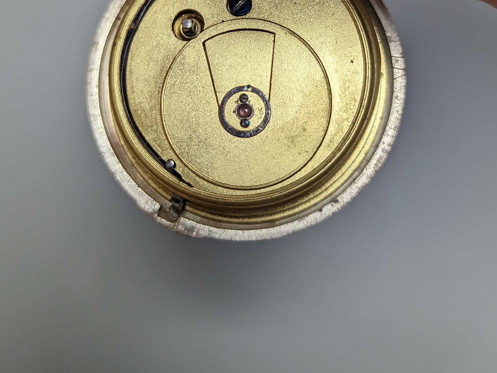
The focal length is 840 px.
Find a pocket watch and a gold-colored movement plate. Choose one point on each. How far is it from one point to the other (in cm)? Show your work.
Pocket watch: pixel (281, 8), depth ≈ 12.9 cm
Gold-colored movement plate: pixel (255, 52), depth ≈ 12.8 cm
Difference across the image ≈ 0.8 cm
Depth difference = 12.9 − 12.8 = 0.1 cm
Straight-line distance = √(difference across the image² + depth difference²) = √(0.8² + 0.1²) = 0.8 cm
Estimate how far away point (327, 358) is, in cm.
13.9
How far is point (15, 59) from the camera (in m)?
0.150
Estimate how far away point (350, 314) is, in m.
0.141
